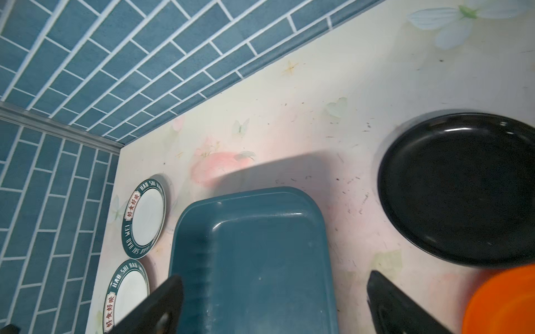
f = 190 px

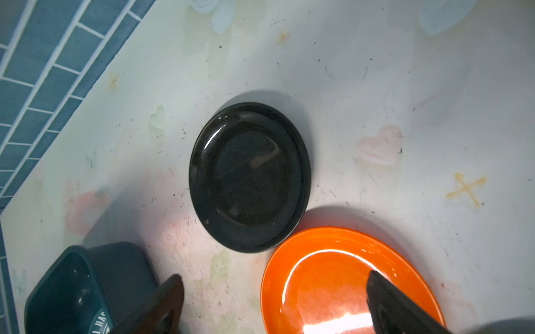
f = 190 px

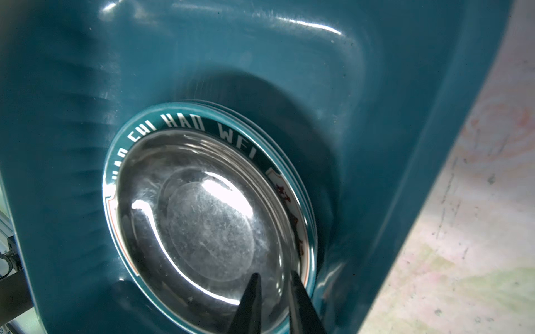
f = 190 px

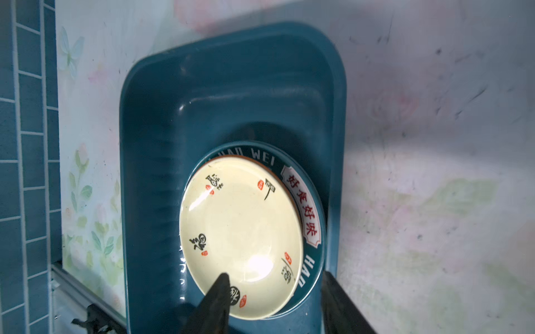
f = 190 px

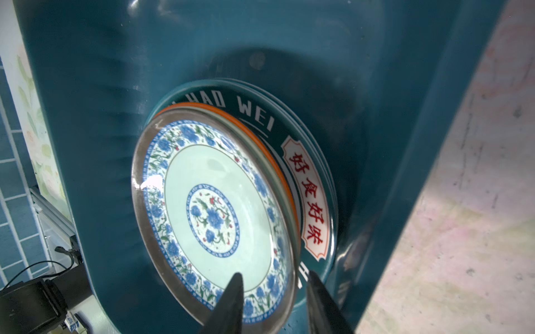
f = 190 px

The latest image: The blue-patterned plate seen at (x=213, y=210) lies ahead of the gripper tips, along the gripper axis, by 2 inches.
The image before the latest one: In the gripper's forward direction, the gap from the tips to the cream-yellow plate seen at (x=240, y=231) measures 4 inches.
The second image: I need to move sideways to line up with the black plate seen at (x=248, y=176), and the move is 1 inch to the left.
